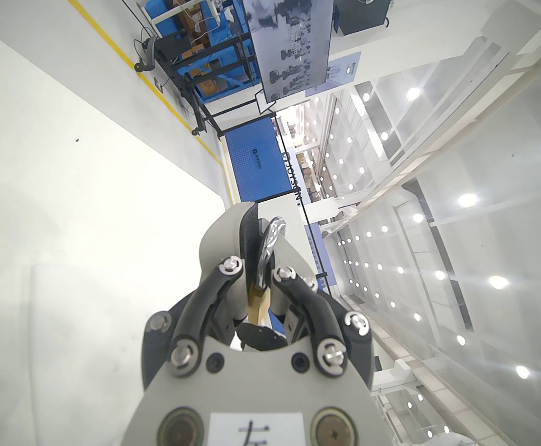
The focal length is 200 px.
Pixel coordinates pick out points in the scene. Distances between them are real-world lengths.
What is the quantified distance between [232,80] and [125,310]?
10.321 feet

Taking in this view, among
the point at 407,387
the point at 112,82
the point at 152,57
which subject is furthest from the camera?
the point at 407,387

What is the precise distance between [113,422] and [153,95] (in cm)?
228.7

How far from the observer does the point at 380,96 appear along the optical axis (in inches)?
259.80

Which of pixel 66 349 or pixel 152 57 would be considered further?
pixel 152 57

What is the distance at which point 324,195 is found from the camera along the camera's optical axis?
860.0cm

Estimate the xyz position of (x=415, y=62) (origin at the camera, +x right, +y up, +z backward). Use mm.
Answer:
(2545, 2669, -3106)

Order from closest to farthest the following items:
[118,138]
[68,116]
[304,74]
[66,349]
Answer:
[66,349] → [68,116] → [118,138] → [304,74]

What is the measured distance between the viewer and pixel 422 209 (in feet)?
22.442

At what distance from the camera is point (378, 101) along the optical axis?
272.56 inches

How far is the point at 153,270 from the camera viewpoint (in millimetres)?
347

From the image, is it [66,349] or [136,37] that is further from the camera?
[136,37]

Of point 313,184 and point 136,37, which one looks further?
point 313,184

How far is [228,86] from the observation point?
2.743m

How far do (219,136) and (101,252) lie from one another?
12.429 feet

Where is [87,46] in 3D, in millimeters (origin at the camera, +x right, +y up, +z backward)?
(-1125, 1133, -1156)

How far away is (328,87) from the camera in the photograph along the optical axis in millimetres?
3311

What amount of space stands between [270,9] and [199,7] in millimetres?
1148

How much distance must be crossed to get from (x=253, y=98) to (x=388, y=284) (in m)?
9.014

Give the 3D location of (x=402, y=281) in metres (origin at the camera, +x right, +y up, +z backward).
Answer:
(5.582, -2.352, -7.896)

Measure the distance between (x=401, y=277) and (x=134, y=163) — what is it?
9804mm

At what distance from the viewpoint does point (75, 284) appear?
0.219 metres

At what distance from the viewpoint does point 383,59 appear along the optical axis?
296.8cm
